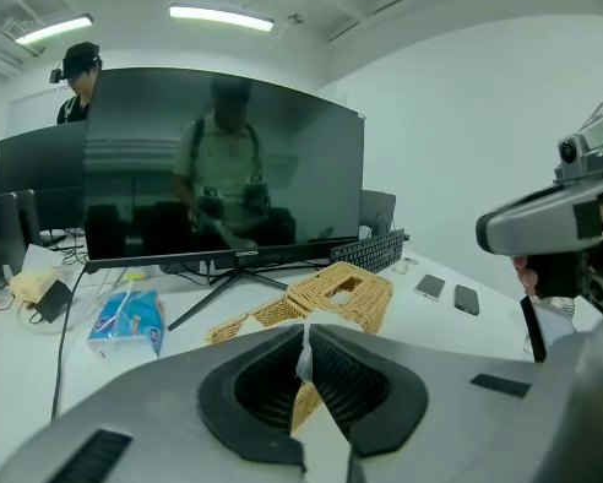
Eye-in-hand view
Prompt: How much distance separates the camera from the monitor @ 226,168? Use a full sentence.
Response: The distance between the lens and the monitor @ 226,168 is 30.8 cm.

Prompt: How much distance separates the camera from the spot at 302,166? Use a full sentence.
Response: The distance between the lens and the spot at 302,166 is 38.0 cm.

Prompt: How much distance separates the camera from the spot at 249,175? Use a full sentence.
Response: The distance between the lens and the spot at 249,175 is 33.3 cm.

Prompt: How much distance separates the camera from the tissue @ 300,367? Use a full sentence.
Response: The distance between the lens and the tissue @ 300,367 is 10.2 cm.

